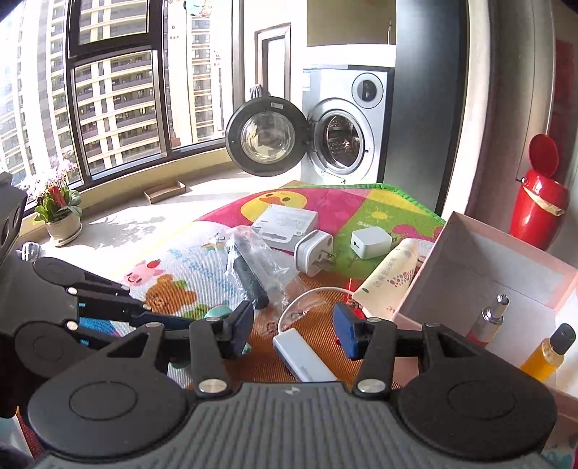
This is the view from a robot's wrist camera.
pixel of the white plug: (313, 253)
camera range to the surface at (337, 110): 130.7 centimetres
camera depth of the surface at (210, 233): 35.2 centimetres
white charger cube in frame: yes
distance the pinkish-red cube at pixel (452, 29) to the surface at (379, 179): not in the image
